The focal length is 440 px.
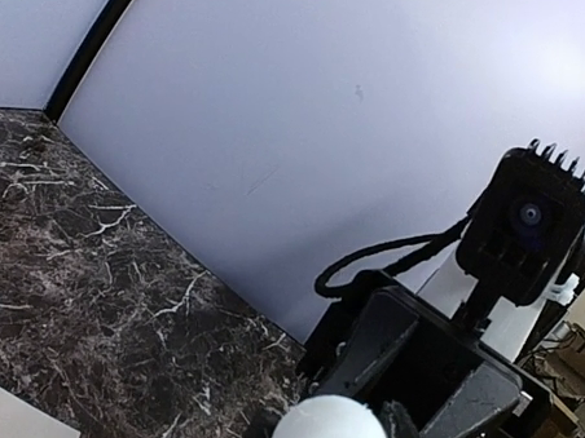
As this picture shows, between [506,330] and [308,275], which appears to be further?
[308,275]

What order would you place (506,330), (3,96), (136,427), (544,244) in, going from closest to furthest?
(544,244) → (506,330) → (136,427) → (3,96)

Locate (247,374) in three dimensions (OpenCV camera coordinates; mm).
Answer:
(-62, 211, 578)

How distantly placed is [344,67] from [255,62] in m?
0.160

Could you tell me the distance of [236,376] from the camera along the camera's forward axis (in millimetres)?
557

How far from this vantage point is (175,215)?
2.725ft

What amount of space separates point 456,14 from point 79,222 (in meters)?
0.687

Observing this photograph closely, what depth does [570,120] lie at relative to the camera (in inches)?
25.30

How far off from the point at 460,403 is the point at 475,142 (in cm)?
64.0

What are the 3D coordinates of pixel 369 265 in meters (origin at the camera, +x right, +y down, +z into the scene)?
(0.132, 0.081, 0.754)

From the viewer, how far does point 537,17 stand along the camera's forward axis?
62.5cm

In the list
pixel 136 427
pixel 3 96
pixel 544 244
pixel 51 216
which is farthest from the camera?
pixel 3 96

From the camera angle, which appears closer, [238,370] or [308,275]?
[238,370]

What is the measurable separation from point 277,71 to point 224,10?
0.160m

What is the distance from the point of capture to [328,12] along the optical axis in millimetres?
708

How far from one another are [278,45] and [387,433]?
0.744m

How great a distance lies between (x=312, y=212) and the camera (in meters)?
0.769

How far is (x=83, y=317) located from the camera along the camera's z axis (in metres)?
0.460

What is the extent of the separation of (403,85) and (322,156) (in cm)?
18.2

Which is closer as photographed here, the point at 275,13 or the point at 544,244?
the point at 544,244

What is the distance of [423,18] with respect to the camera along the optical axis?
26.52 inches

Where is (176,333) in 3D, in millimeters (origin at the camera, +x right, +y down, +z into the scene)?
(-151, 150, 553)

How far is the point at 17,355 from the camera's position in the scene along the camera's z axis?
1.163 feet
